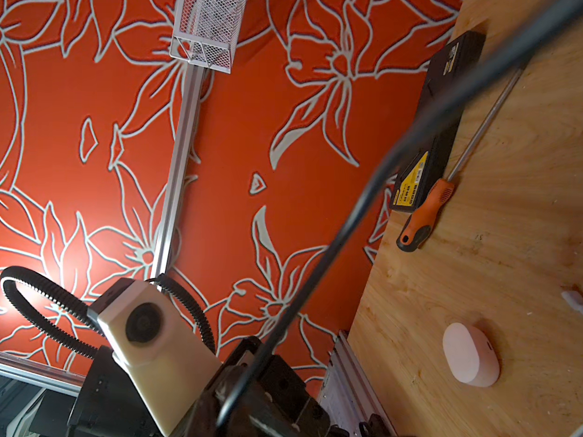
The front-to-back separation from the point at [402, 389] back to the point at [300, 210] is 20 cm.
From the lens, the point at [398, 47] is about 65 cm away.
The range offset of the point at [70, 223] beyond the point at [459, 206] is 13 cm.
